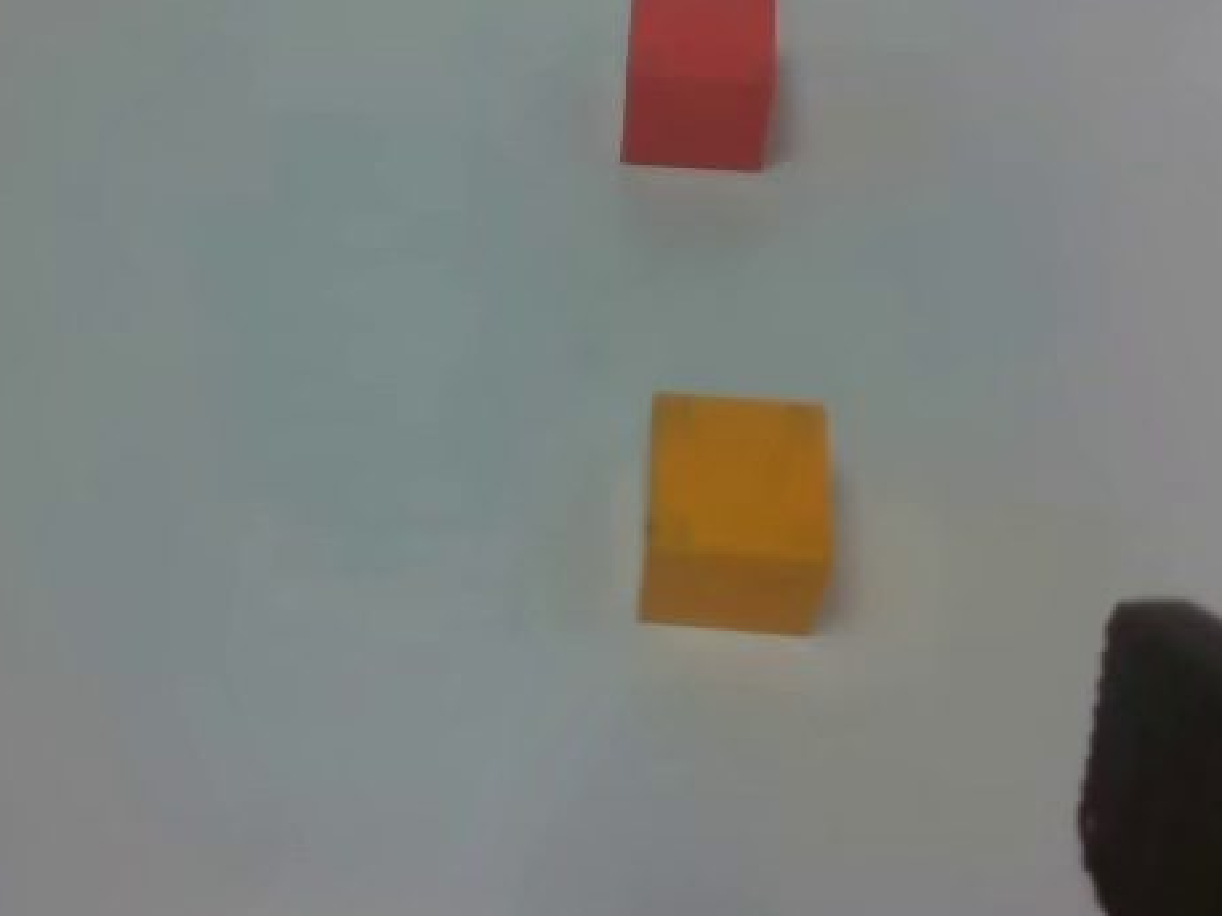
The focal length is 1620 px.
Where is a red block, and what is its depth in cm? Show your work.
Location: (698, 67)
Edges: (626, 64), (775, 74)
Apparent size = √((775 - 626)² + (74 - 64)²) = 149 px
Physical size ≈ 4.0 cm
Distance = focal length × physical size / apparent size = 1620 × 4.0 / 149 = 43.5 cm
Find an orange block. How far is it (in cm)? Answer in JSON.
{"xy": [733, 509], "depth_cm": 35.7}
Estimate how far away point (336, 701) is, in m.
0.37
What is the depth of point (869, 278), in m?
0.44
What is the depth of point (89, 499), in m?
0.40
